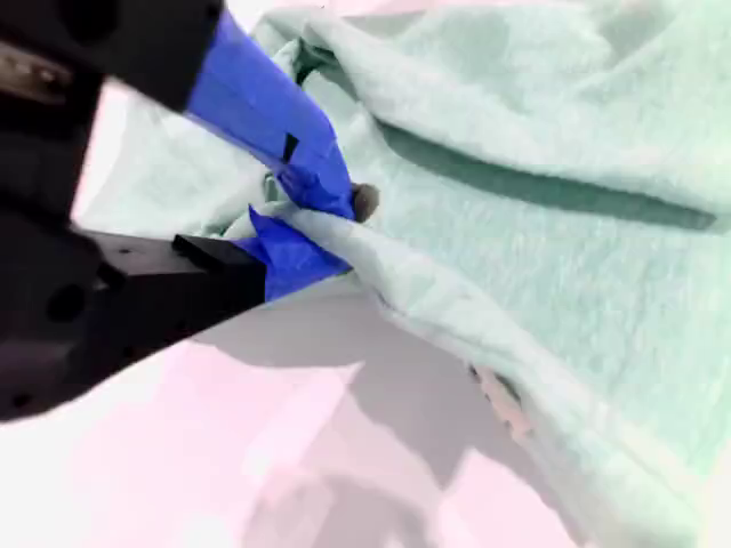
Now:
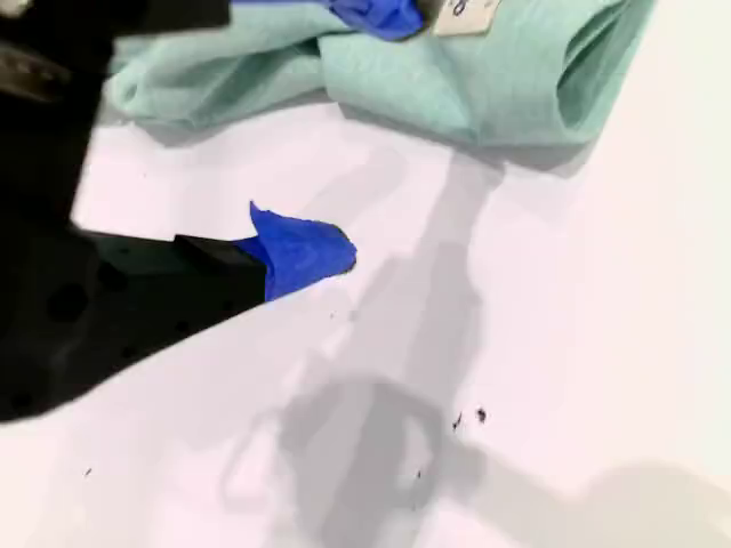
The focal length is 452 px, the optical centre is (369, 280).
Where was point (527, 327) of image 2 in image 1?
out of view
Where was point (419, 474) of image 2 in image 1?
out of view
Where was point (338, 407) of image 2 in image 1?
out of view
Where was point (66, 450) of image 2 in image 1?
out of view
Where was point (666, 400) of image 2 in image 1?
out of view
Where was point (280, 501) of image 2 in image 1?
out of view
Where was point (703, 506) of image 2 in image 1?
out of view
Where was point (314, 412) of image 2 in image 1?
out of view
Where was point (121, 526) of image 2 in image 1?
out of view
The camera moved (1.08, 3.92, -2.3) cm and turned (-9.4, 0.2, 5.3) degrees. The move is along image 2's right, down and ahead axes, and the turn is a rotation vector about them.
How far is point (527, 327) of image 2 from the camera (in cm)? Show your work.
Same point in image 1: out of view, so can't triangulate
Depth by eye ≈ 12.2 cm
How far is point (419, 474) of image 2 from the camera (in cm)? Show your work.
Same point in image 1: out of view, so can't triangulate
Depth by eye ≈ 13.1 cm
